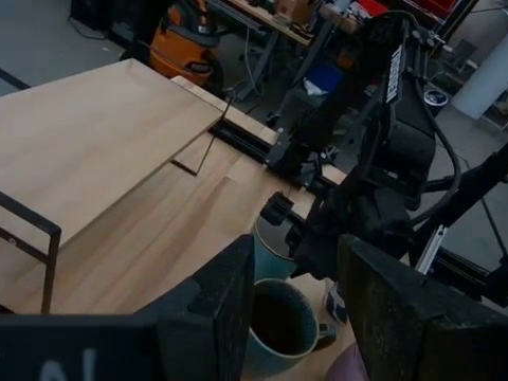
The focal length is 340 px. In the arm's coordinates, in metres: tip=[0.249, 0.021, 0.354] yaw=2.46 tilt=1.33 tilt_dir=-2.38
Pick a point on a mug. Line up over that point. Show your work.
Mug: at (288, 334)
Where the gripper would land: below the picture
Offset right in the picture ≈ 0.159 m
Offset up in the picture ≈ 0.180 m
Picture right, in the arm's axes = (cos(yaw), sin(yaw)) = (cos(2.46), sin(2.46)) = (-0.777, 0.630)
Picture up, in the arm's axes = (-sin(yaw), cos(yaw)) = (-0.630, -0.777)
Move = offset right × picture right + offset up × picture up = 0.159 × (-0.777, 0.630) + 0.180 × (-0.630, -0.777) = (-0.237, -0.040) m
New position = tip + move = (0.249, 0.021) + (-0.237, -0.040) = (0.012, -0.019) m
Distance to move = √((-0.237)² + (-0.040)²) = 0.240 m
Lined up before moving (within 0.02 m)? 0.240 ≥ 0.02, so no
